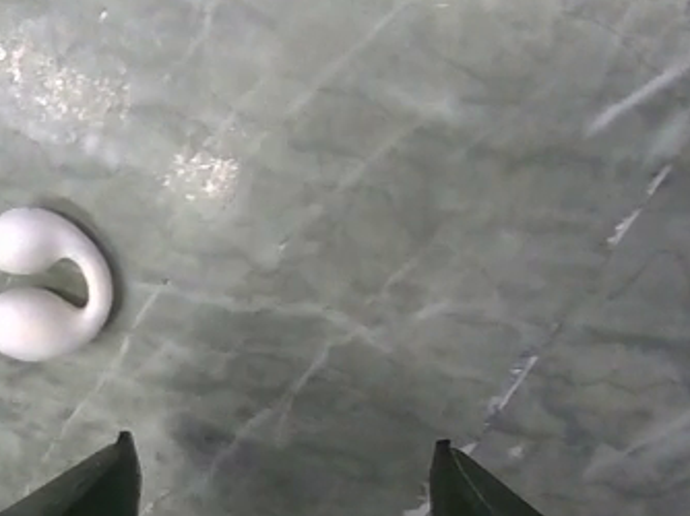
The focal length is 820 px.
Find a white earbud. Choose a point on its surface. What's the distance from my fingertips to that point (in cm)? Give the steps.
Where the fingertips would meet: pixel (279, 465), depth ≈ 14.9 cm
White earbud: pixel (34, 327), depth ≈ 14.9 cm
Forward = object depth − fingertip depth = 14.9 − 14.9 = 0.0 cm
Right of the fingertips ≈ -4.5 cm
Down from the fingertips ≈ -2.5 cm
Distance = √(forward² + right² + down²) = √(0.0² + (-4.5)² + (-2.5)²) = 5.1 cm
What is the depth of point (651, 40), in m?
0.12
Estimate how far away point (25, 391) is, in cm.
16.7
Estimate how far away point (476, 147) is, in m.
0.13
